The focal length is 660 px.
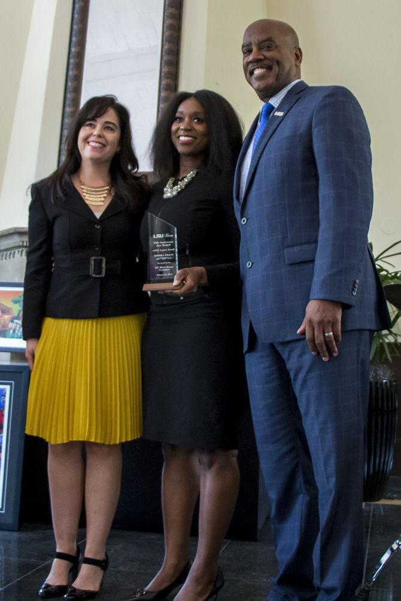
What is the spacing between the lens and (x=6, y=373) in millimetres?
2447

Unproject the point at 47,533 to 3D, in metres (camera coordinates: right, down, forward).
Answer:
(-0.56, 0.85, 2.41)

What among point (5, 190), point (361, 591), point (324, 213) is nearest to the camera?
point (324, 213)

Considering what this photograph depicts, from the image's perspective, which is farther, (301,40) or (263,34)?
(301,40)

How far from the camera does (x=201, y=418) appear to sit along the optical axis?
1690 mm

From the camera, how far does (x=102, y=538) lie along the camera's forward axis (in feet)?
5.95

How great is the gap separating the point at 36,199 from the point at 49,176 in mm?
92

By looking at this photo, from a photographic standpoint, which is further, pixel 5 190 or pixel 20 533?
pixel 5 190

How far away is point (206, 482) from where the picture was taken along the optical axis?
1.70 metres

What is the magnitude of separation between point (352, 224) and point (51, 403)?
0.99 m

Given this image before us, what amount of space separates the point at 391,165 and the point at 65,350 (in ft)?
9.22

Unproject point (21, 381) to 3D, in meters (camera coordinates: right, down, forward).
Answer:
(-0.66, 0.30, 2.44)

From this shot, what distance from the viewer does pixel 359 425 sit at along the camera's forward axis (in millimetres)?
1384

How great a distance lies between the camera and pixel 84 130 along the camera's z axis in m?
1.94

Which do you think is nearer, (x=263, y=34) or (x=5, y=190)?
(x=263, y=34)

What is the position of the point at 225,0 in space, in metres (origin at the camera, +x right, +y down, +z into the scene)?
(0.14, -1.73, 3.83)

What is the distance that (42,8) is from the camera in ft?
12.5

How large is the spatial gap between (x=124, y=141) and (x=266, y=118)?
0.54 metres

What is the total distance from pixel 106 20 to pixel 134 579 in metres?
3.10

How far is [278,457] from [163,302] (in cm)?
53

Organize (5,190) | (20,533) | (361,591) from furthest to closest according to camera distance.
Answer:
(5,190), (20,533), (361,591)

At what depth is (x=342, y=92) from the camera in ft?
4.72

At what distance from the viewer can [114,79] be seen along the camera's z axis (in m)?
3.75
